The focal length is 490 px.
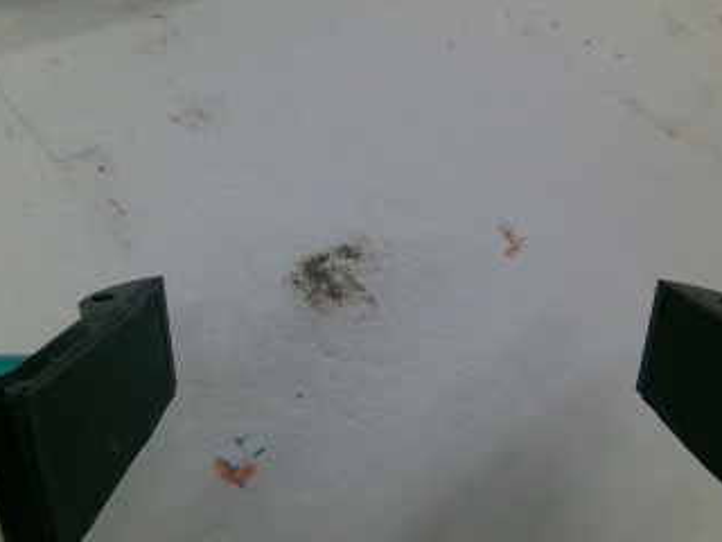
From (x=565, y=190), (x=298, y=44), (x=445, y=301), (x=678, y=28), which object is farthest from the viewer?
(x=678, y=28)

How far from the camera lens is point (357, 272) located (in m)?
0.139

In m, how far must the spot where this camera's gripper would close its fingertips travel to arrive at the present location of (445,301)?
0.029

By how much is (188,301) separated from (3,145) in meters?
0.079

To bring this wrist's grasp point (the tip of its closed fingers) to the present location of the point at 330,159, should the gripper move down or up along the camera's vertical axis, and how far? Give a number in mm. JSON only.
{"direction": "up", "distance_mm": 44}

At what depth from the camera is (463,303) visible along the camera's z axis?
0.139 m

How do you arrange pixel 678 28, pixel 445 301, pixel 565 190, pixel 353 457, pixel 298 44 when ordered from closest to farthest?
pixel 353 457
pixel 445 301
pixel 565 190
pixel 298 44
pixel 678 28

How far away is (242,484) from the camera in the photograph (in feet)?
0.358

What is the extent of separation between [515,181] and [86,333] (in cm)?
13.7

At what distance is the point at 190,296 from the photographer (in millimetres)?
128

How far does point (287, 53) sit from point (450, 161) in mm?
75

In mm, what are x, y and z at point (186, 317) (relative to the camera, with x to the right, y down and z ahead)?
(-45, 12, 126)

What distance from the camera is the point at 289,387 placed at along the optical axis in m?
0.121

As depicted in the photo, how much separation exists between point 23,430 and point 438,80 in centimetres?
17.4

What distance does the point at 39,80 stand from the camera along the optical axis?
6.32 inches

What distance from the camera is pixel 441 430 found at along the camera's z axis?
0.397 ft

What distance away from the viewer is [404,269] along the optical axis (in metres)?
0.142

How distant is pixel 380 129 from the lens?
6.64 inches

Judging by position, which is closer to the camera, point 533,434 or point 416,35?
point 533,434

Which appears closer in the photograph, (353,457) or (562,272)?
(353,457)

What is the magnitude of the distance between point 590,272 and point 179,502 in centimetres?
12.8

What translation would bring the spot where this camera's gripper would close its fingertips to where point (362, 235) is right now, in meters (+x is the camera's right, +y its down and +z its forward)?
(-0.008, -0.018, 0.032)

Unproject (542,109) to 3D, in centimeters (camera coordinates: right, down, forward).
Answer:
(6.8, -6.1, 18.5)

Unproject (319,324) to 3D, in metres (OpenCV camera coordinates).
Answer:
(-0.011, 0.014, 0.130)

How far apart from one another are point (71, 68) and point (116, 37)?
0.072 feet

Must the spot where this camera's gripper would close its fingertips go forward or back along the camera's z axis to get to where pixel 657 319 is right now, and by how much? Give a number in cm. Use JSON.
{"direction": "back", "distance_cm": 2.2}
